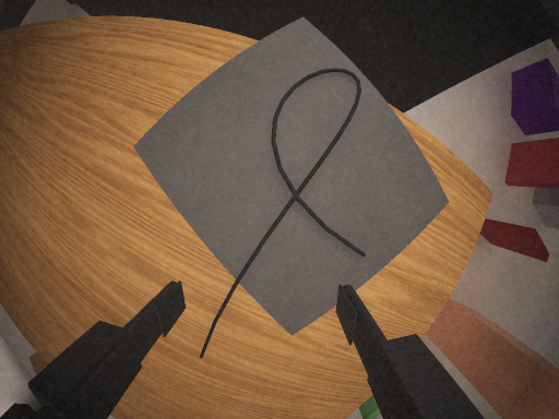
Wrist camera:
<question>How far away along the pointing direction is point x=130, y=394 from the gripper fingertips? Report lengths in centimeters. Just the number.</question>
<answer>8.4</answer>
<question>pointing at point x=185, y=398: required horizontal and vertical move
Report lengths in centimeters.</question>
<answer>left: 14.2; down: 26.7</answer>
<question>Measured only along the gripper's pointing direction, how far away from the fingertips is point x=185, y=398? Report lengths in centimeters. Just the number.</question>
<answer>8.6</answer>
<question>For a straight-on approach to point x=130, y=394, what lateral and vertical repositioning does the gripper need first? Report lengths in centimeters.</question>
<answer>left: 27.2; down: 31.0</answer>
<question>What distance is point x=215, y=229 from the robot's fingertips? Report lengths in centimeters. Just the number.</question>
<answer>10.9</answer>
